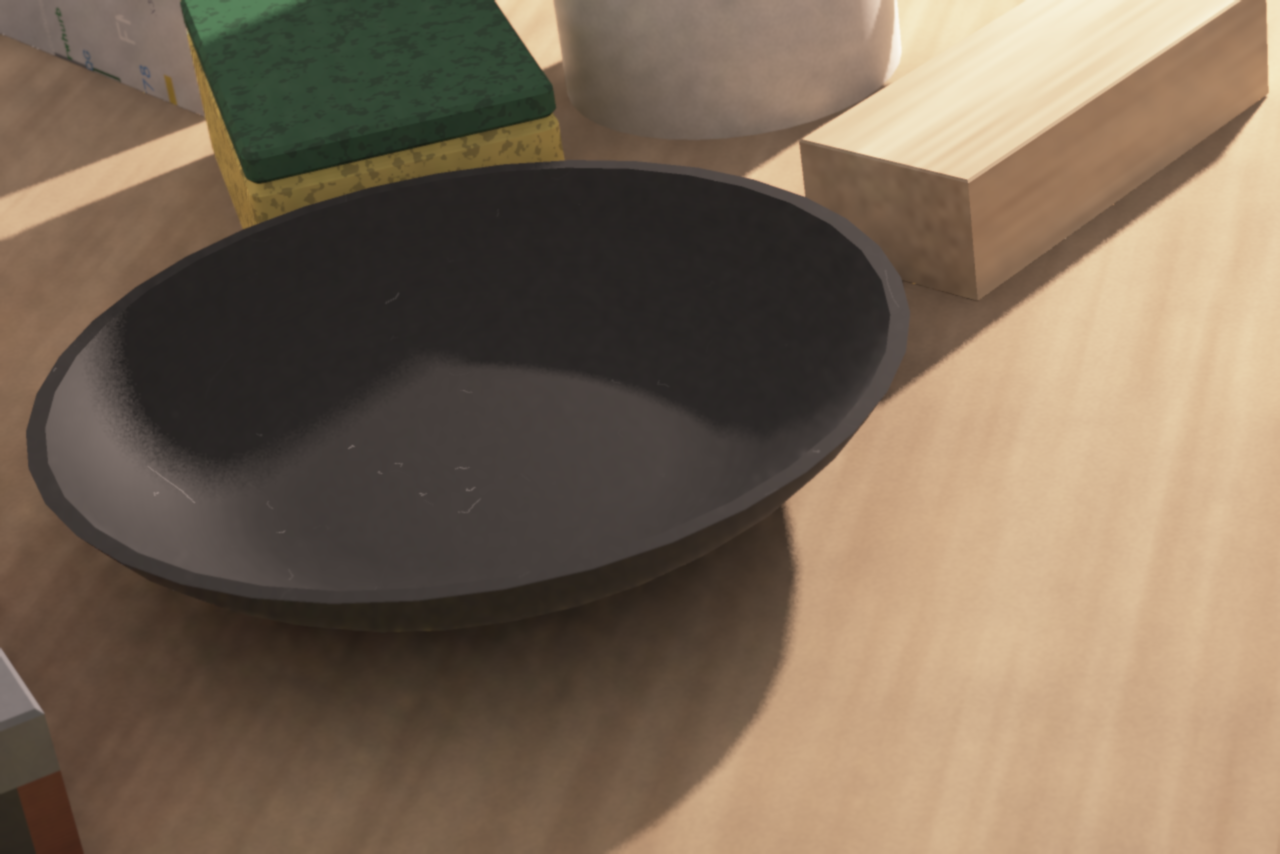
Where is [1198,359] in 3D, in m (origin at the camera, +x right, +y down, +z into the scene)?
(0.089, -0.011, 0.468)

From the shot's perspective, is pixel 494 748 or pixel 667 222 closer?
pixel 494 748

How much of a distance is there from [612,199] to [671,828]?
15.0 cm

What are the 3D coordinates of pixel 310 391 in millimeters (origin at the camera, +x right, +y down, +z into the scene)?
(-55, -6, 486)

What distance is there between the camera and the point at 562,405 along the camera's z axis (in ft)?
1.555

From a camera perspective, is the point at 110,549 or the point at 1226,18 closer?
the point at 110,549

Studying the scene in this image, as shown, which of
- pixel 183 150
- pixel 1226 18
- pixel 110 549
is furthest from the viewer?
pixel 183 150

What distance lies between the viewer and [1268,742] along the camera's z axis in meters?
0.381

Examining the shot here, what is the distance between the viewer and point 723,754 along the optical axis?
1.292 ft

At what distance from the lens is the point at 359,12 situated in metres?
0.553

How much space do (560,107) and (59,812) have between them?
244 millimetres

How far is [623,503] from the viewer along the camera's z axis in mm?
445

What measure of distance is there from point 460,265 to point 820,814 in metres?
0.155

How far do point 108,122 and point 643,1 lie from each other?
0.416 ft

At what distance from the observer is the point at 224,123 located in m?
0.527

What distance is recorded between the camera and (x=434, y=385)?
485 mm

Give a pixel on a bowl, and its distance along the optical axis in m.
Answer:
(469, 392), 0.482 m

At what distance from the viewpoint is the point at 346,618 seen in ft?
1.305
